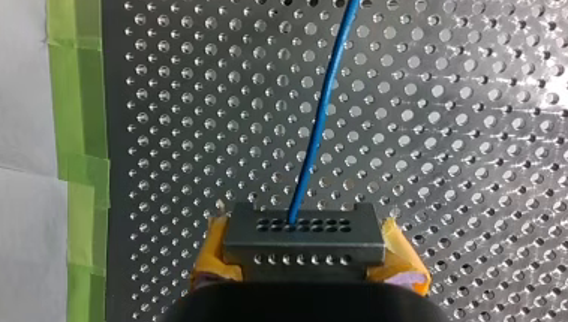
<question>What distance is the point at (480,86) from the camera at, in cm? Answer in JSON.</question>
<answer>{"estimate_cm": 33}</answer>
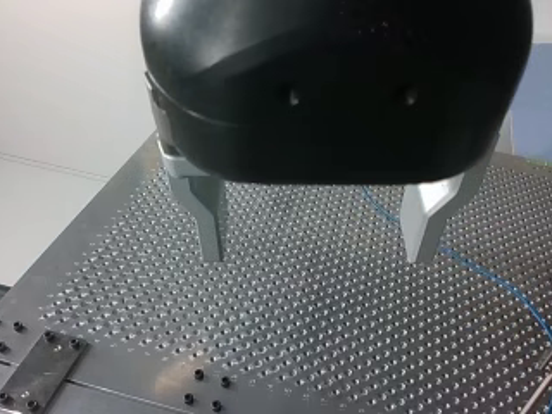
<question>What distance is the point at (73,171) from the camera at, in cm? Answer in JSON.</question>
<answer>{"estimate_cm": 196}</answer>
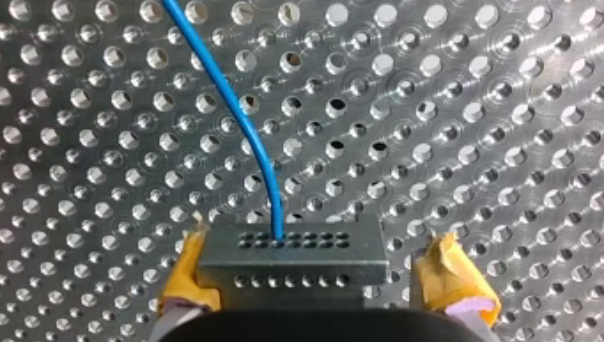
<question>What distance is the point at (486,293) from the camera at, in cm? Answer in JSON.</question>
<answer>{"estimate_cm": 11}</answer>
